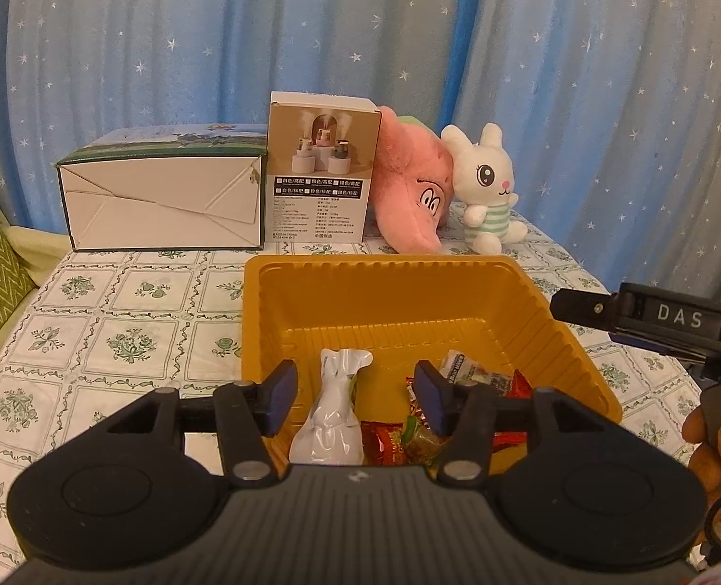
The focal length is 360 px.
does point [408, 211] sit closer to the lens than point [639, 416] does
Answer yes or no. No.
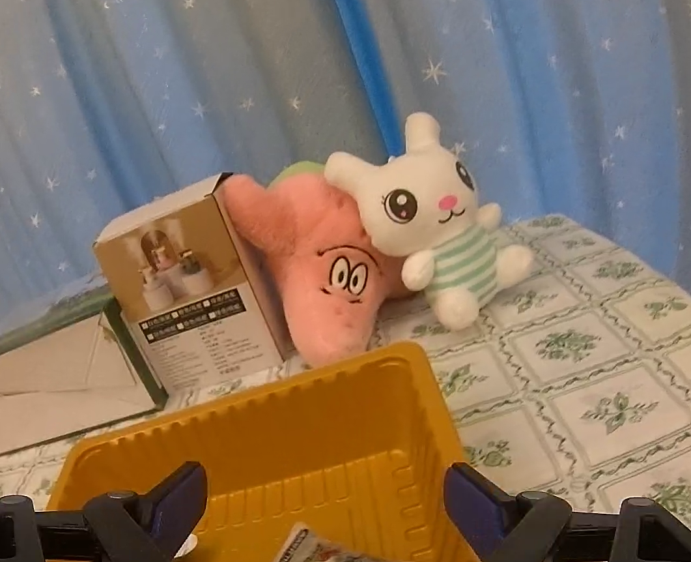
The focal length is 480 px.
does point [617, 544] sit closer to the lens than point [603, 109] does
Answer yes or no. Yes.
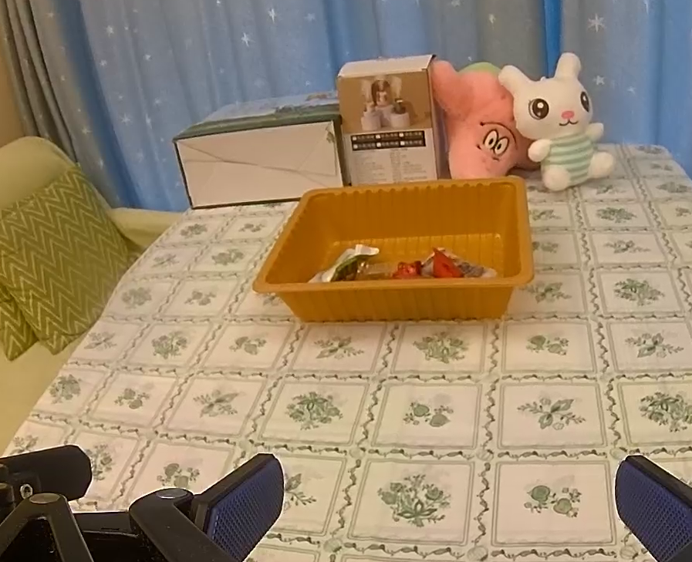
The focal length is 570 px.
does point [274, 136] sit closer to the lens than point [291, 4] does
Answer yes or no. Yes.
